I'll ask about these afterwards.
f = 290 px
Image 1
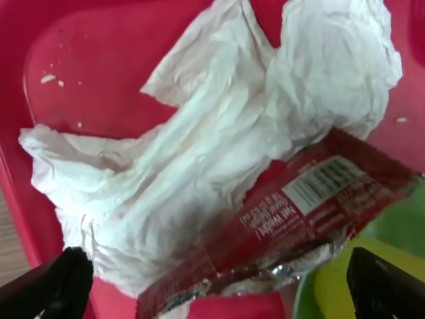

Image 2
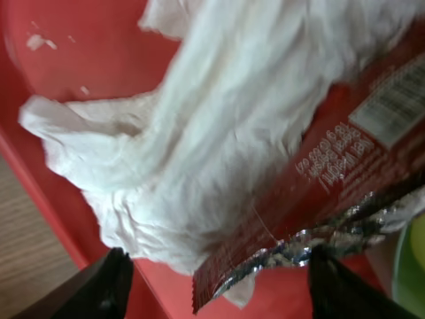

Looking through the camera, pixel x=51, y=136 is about 4.0 inches away.
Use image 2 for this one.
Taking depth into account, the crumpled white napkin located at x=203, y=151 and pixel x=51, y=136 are 2.1 inches apart.
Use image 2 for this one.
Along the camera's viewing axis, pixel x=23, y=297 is 5.6 inches out.
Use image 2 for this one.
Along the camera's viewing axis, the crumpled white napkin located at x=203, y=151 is 4.5 inches out.
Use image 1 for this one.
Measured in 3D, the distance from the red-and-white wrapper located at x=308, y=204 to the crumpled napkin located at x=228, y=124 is 1.9 inches.
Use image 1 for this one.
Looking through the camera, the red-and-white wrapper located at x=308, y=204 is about 4.5 inches away.
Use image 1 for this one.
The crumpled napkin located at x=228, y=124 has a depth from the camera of 5.1 inches.
